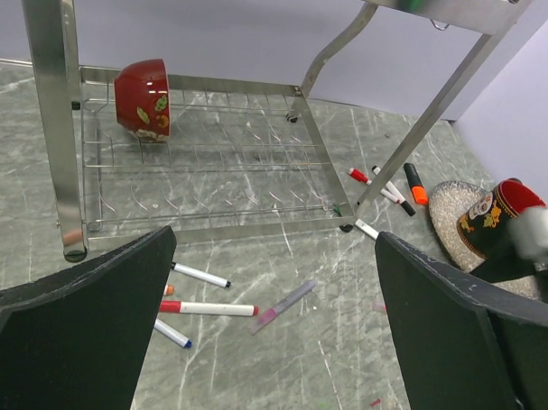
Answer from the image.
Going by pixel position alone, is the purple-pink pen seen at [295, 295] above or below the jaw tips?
below
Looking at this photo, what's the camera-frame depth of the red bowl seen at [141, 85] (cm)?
44.2 cm
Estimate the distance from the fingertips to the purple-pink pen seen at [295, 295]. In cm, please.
33.5 cm
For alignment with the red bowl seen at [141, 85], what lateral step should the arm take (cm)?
left: 18.2 cm
